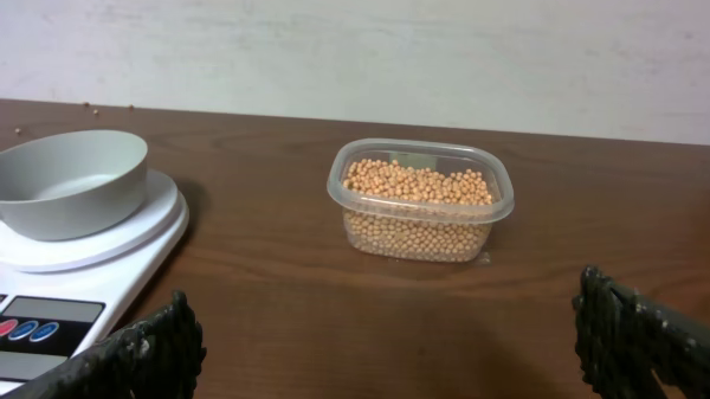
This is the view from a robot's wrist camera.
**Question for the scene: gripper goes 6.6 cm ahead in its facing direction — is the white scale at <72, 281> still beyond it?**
yes

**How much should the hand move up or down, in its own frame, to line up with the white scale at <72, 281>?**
down: 11.2 cm

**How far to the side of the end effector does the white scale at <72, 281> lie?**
left: 22.6 cm

